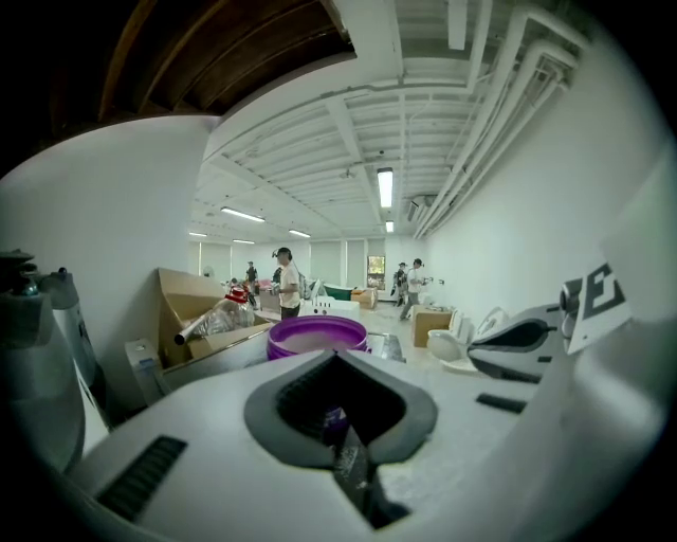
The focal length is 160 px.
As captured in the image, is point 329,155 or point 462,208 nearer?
point 329,155

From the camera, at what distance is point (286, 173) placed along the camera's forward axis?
221.5 centimetres

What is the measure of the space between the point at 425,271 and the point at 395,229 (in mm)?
1656

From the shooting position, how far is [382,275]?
5.00m

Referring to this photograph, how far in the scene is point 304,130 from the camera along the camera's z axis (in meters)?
1.38

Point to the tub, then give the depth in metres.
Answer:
[315,336], 0.312 metres

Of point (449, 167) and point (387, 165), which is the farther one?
point (387, 165)

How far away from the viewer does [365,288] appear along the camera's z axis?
5138mm

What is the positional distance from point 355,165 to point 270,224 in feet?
11.78

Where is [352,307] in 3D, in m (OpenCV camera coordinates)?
(0.357, 0.731, 3.234)

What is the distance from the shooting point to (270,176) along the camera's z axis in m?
2.27

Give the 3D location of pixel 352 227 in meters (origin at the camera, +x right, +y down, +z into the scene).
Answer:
(0.536, -1.397, 4.814)

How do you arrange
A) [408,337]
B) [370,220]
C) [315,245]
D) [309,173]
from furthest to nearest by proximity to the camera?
1. [315,245]
2. [370,220]
3. [408,337]
4. [309,173]

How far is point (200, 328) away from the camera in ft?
2.03

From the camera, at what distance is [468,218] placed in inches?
82.87

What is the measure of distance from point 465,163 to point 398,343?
2114 millimetres

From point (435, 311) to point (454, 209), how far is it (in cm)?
188.5

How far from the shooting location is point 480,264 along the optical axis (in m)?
1.78
